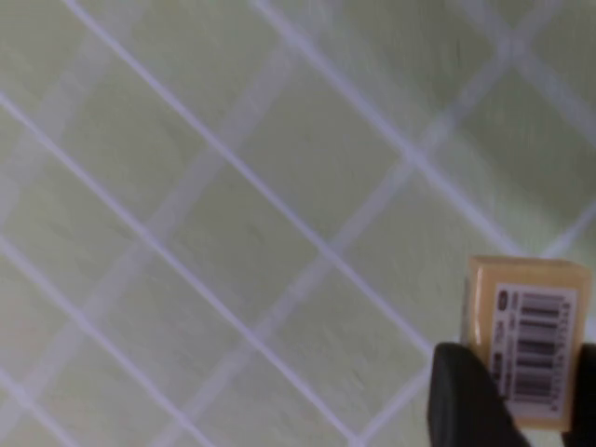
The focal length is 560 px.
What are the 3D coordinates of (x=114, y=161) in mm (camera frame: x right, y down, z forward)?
(-62, -25, 193)

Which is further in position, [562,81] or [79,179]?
[79,179]

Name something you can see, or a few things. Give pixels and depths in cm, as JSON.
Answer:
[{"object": "eraser", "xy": [530, 340], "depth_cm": 11.1}]

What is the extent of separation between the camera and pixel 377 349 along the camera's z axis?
19.0 centimetres

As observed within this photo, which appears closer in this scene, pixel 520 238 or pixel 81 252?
pixel 520 238

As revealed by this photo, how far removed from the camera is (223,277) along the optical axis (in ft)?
0.64

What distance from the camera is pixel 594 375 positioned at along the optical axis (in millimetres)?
107

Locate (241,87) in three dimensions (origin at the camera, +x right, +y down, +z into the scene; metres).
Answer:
(-0.018, -0.048, 0.182)

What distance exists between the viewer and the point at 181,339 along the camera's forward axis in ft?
0.66

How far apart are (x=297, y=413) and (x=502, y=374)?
0.10m

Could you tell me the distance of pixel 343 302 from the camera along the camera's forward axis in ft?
0.62

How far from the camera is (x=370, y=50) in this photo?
17.4 centimetres

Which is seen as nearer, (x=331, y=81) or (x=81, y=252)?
(x=331, y=81)

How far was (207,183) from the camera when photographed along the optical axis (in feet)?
0.62

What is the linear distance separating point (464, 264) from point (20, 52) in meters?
0.16

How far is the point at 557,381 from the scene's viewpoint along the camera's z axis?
0.361 feet

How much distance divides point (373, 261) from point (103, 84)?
0.11m

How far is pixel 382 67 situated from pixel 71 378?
0.15m
